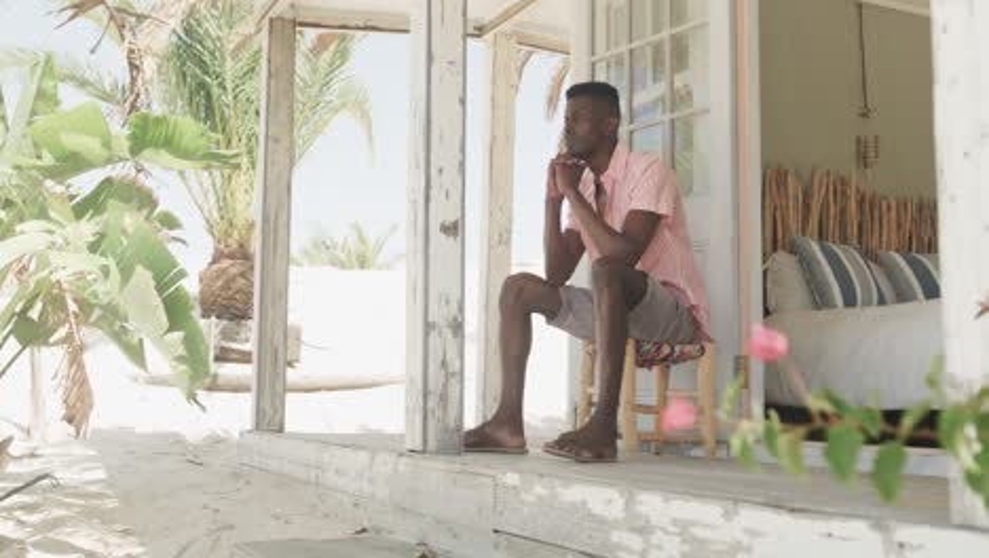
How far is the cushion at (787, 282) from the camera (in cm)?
455.9
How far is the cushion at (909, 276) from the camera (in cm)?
491.0
